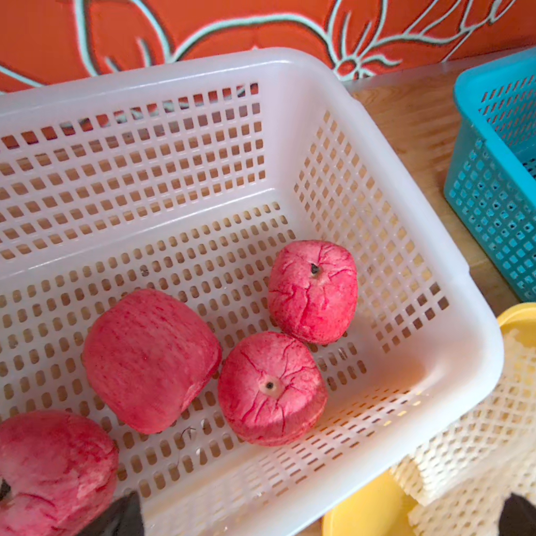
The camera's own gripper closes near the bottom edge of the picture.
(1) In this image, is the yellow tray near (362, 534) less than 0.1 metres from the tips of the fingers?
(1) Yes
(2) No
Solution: 2
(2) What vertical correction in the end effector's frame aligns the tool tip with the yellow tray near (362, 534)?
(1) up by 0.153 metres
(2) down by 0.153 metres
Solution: 2
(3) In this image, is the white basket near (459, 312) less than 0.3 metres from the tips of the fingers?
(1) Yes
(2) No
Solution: 1
